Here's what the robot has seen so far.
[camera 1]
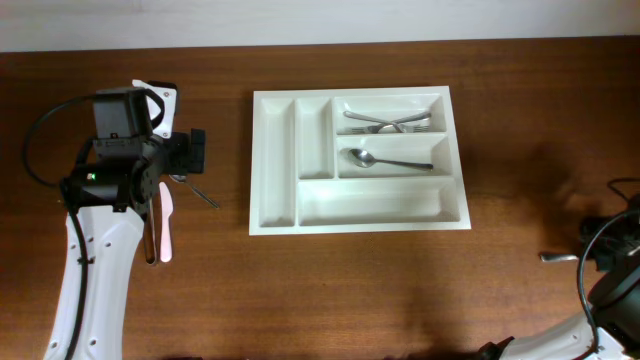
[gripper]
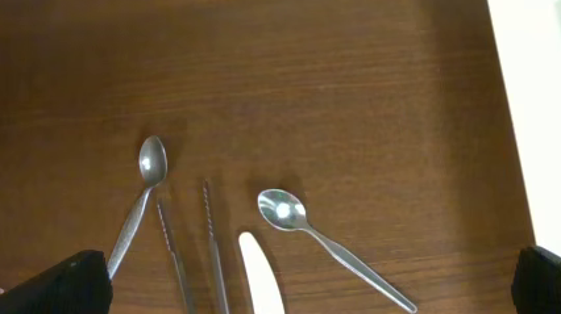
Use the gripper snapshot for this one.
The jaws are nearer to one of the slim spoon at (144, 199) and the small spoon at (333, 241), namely the small spoon.
